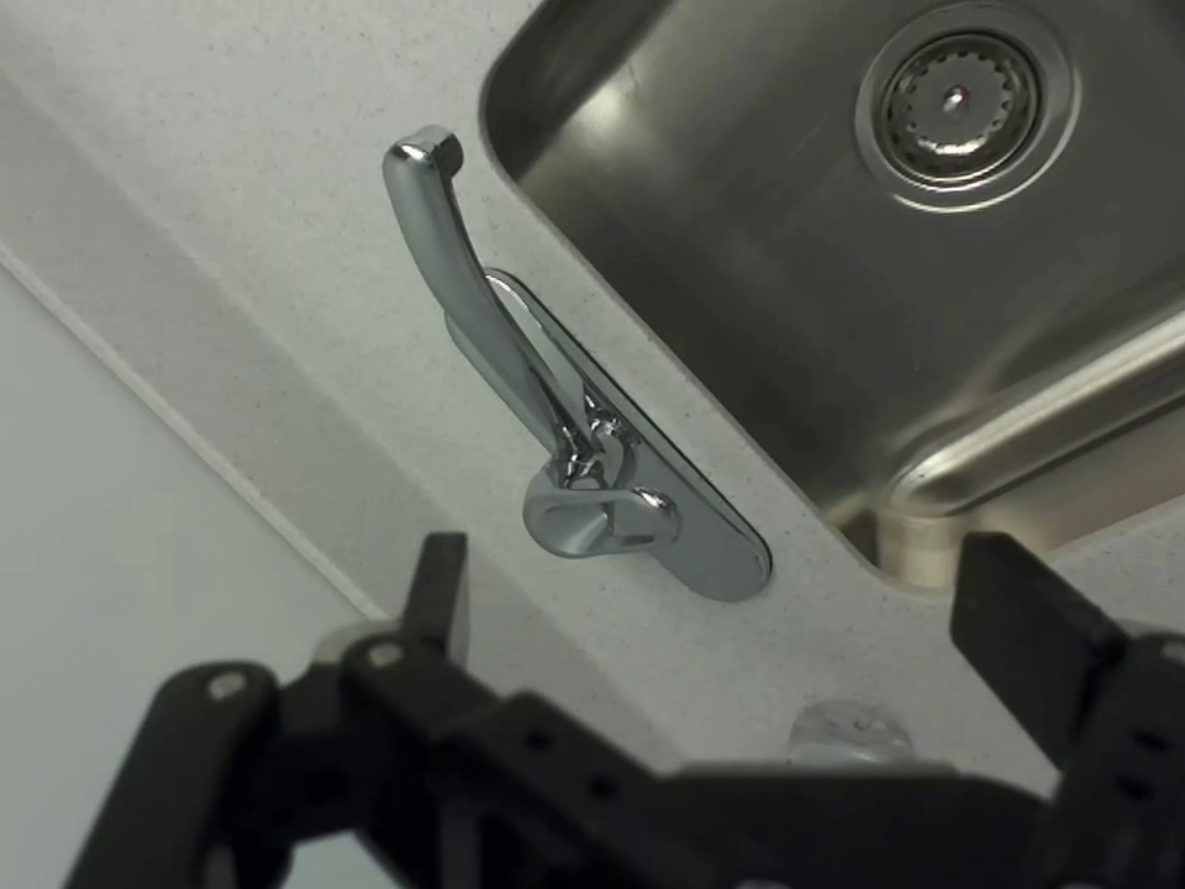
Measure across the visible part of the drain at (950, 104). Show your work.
Physical size ≈ 8.5 cm
Edges: (894, 76), (1026, 142)
Size in pixels = sqrt((1026 - 894)^2 + (142 - 76)^2) = 148 px
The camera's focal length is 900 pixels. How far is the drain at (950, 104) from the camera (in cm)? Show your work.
Distance from the camera = focal length * physical size / size in pixels = 900 * 8.5 / 148 = 51.7 cm
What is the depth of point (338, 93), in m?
0.497
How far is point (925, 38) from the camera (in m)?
0.517
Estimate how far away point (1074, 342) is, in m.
0.551
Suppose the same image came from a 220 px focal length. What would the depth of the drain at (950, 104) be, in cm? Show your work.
Distance from the camera = focal length * physical size / size in pixels = 220 * 8.5 / 148 = 12.6 cm
